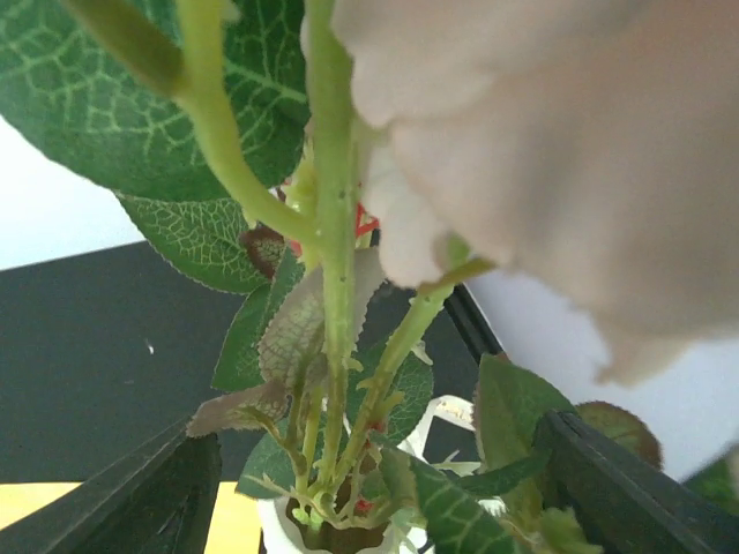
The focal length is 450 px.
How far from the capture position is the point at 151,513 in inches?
2.78

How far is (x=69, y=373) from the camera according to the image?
0.424 m

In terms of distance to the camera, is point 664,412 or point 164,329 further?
point 164,329

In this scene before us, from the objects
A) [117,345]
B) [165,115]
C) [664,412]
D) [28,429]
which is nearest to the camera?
[165,115]

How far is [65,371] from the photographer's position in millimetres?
424

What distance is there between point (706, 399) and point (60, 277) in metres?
0.597

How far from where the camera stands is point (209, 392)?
429mm

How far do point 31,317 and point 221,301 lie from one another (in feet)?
0.607

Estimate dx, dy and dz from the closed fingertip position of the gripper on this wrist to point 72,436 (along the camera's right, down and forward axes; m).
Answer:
(-0.260, 0.106, 0.296)

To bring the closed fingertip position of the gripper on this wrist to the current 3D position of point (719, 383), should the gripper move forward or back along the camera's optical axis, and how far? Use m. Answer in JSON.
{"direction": "forward", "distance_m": 0.207}

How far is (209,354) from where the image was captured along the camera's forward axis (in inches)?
17.76

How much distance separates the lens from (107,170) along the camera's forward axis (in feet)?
0.221

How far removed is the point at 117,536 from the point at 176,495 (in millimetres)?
17

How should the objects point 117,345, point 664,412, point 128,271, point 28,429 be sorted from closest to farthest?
point 664,412
point 28,429
point 117,345
point 128,271

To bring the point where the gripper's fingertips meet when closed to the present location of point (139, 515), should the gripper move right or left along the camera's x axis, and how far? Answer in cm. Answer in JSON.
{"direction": "left", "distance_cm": 3.6}

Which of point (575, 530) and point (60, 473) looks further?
point (60, 473)

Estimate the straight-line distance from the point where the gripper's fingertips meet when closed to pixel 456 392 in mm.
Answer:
384

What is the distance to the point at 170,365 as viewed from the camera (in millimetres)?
440

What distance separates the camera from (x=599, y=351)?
39.1cm

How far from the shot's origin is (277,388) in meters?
0.112

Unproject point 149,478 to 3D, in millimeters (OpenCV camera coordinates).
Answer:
(-33, 31, 69)

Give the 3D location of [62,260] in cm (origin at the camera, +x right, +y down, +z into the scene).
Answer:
(-33.2, -2.0, 49.2)

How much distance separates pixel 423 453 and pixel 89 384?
0.319m

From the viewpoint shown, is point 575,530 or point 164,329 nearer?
point 575,530

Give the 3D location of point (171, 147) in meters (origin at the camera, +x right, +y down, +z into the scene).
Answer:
(-0.028, -0.019, 0.066)

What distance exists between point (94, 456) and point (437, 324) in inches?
13.79

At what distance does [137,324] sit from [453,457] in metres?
0.339
